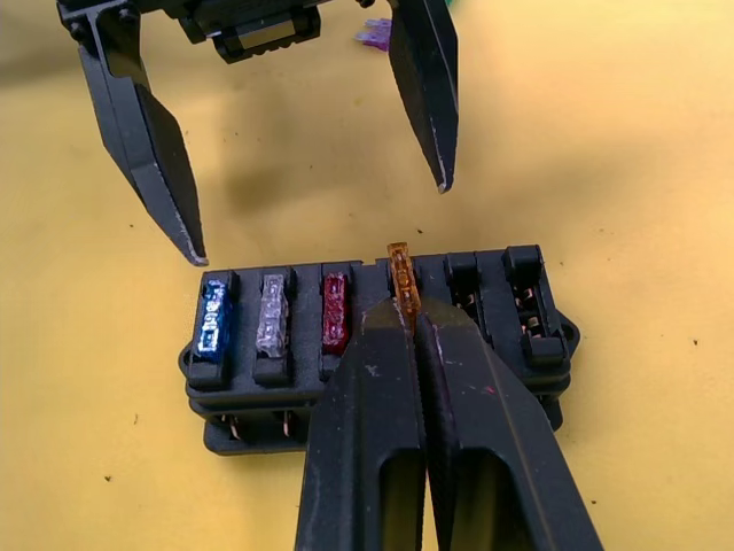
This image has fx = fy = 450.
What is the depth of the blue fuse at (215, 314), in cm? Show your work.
Real size ≈ 2.1 cm
Endpoints: (209, 360), (220, 281)
Apparent size = sqrt((220 - 209)^2 + (360 - 281)^2) = 80 px
Depth = focal length * real size / apparent size = 450 * 2.1 / 80 = 11.8 cm
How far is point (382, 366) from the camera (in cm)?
6.9
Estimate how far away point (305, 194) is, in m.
0.161
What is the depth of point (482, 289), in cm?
11.4
